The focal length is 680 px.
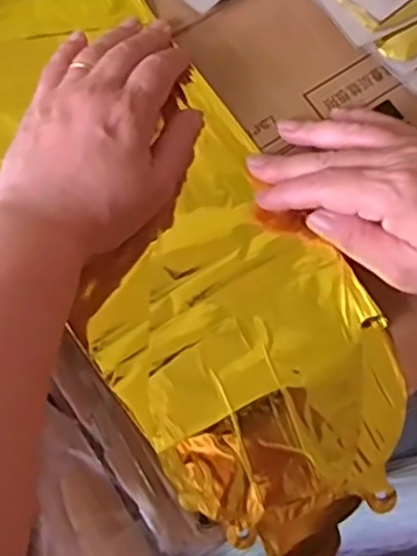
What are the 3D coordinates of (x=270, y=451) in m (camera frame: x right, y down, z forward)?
(0.031, 0.085, 0.341)

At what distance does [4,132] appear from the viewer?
383 mm

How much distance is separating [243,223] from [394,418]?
0.420ft

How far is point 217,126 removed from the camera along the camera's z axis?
0.386m

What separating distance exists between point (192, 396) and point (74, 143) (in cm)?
13.9

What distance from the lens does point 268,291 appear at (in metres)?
0.359

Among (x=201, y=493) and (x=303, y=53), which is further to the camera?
(x=303, y=53)

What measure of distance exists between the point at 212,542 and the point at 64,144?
20.6 cm

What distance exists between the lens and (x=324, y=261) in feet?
1.184

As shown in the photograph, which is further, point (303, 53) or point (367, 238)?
point (303, 53)

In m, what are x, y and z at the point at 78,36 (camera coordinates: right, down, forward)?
(-0.076, -0.141, 0.389)

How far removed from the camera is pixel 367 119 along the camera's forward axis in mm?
361

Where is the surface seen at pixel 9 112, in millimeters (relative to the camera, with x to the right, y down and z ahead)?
(-114, -96, 387)

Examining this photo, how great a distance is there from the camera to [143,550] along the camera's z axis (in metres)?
0.334

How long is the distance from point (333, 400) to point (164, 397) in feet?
0.278

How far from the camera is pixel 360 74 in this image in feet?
1.309

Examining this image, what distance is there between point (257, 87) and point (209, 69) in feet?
0.101

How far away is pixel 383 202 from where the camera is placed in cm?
31.7

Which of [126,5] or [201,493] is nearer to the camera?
[201,493]

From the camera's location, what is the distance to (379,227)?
1.079 ft

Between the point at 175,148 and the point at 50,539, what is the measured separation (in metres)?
0.205
